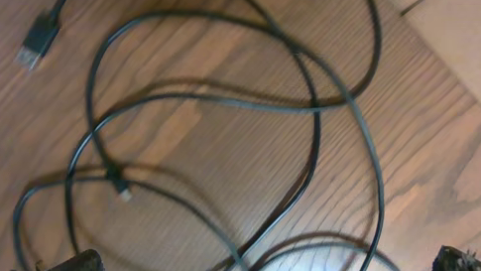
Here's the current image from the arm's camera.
In this image, is the small plug at 45,29 narrower than 3 cm?
Yes.

longest dimension the small plug at 45,29
Measure in cm.
Approximately 4.2 cm.

